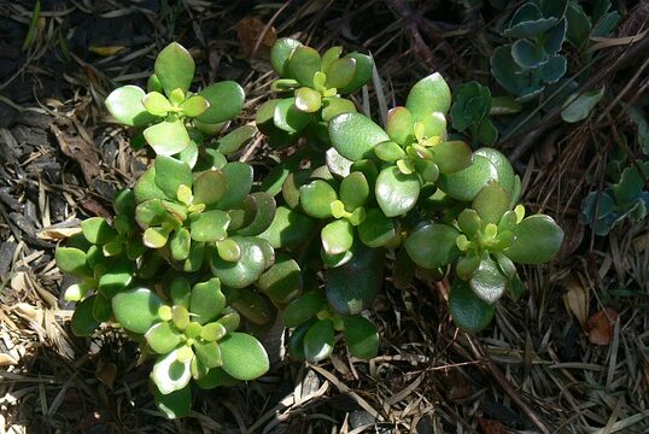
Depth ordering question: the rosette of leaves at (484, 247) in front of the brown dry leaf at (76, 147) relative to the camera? Yes
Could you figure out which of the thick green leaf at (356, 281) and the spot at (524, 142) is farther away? The spot at (524, 142)
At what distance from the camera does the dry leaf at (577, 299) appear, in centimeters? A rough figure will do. About 96 cm
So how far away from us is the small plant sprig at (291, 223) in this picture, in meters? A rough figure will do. About 0.79 m
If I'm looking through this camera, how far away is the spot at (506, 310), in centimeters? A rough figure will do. About 96 cm
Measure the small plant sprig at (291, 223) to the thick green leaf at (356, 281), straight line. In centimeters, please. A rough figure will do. About 5 cm
